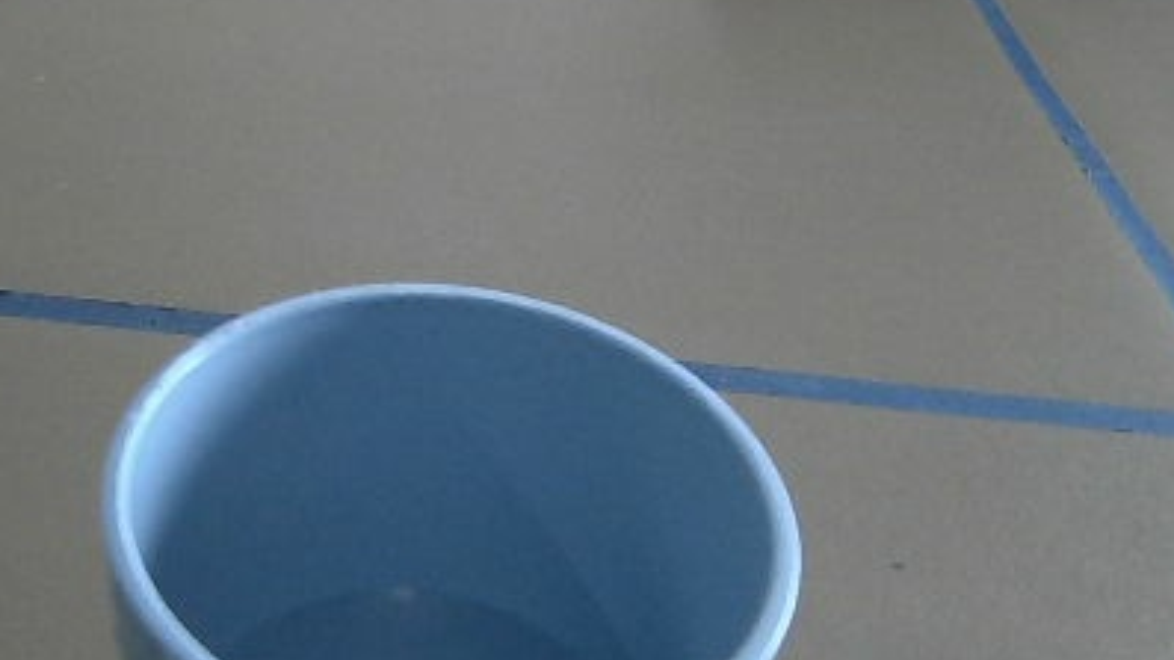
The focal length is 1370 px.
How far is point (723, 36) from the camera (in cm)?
52.5
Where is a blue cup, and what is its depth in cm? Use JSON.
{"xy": [453, 557], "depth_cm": 20.8}
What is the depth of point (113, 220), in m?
0.389
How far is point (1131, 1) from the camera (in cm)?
58.5
